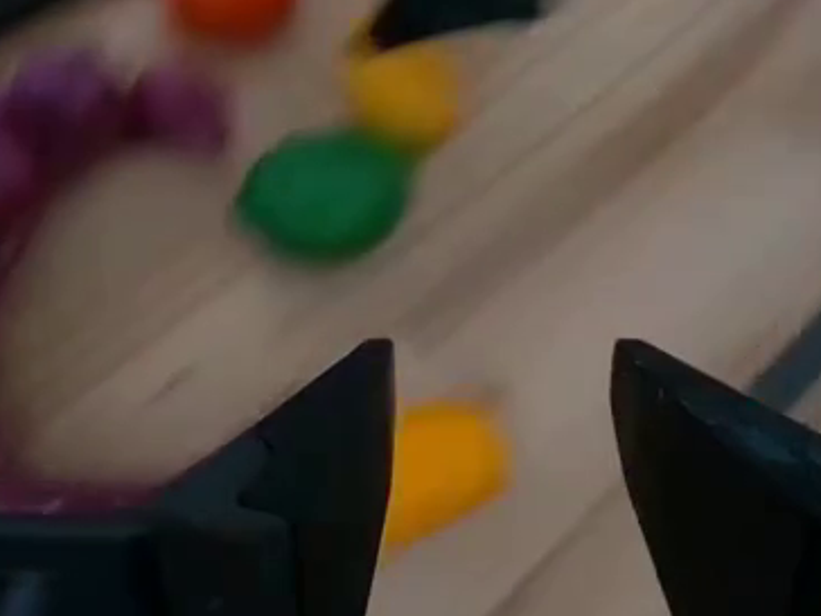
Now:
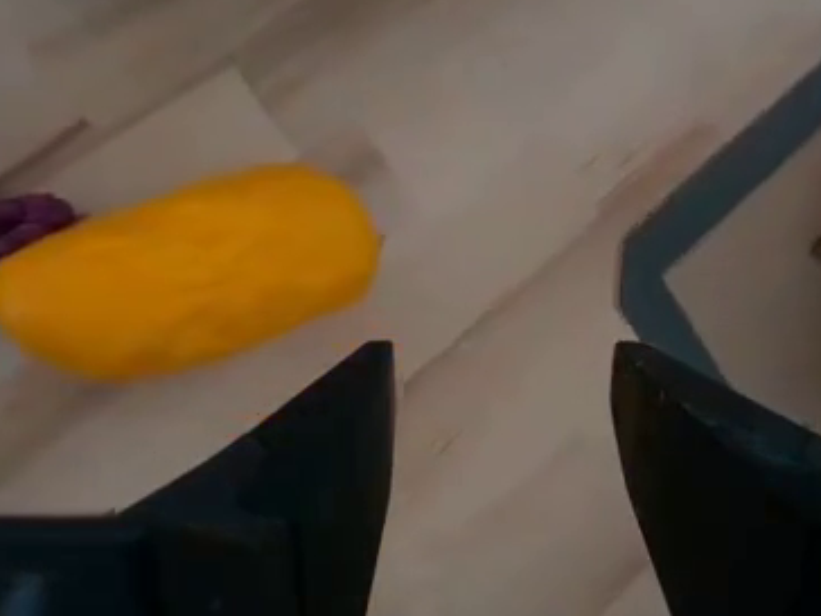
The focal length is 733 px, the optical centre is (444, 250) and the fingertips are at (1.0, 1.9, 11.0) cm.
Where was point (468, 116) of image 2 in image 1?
[572, 344]
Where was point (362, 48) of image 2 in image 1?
[487, 305]
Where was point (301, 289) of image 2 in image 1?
[455, 493]
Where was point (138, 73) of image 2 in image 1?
[329, 342]
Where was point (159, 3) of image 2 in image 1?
[346, 294]
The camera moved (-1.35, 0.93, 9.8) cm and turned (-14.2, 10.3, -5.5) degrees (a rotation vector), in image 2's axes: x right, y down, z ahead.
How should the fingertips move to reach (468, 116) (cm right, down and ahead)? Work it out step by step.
Match in image 1: (572, 344)
Lens distortion: small
With the camera's turn undone = (572, 344) rotated by (14.2, -10.3, 5.5) degrees = (438, 167)
Shift in y = 167 - 116 = 51 px
Pixels from centre = 167 - 250 = -83 px
Depth = (focal length · move down - pixels from centre · move ahead) / shift = (733 · 0.93 - (-83) · 9.8) / 51 = (681.69 - (-813.4)) / 51 = 1495.09 / 51 = 29.3 cm
Right of the camera = (x - centre x) · depth / focal length = (468 - 444) · 29.3 / 733 = 1.0 cm
Down from the camera = (y - centre y) · depth / focal length = (116 - 250) · 29.3 / 733 = -5.4 cm
From the fingertips = (right, down, depth) - fingertips = (1.0, -5.4, 29.3) - (1.0, 1.9, 11.0) = (0.0, -7.3, 18.3) cm
Is that point where the fingertips would close? no
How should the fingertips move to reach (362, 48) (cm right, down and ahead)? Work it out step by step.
Match in image 1: (487, 305)
Lens distortion: small
With the camera's turn undone = (487, 305) rotated by (14.2, -10.3, 5.5) degrees = (357, 119)
Shift in y = 119 - 48 = 71 px
Pixels from centre = 119 - 250 = -131 px
Depth = (focal length · move down - pixels from centre · move ahead) / shift = (733 · 0.93 - (-131) · 9.8) / 71 = (681.69 - (-1283.8)) / 71 = 1965.49 / 71 = 27.7 cm
Right of the camera = (x - centre x) · depth / focal length = (362 - 444) · 27.7 / 733 = -3.1 cm
Down from the camera = (y - centre y) · depth / focal length = (48 - 250) · 27.7 / 733 = -7.6 cm
From the fingertips = (right, down, depth) - fingertips = (-3.1, -7.6, 27.7) - (1.0, 1.9, 11.0) = (-4.1, -9.5, 16.7) cm
Is that point where the fingertips would close? no
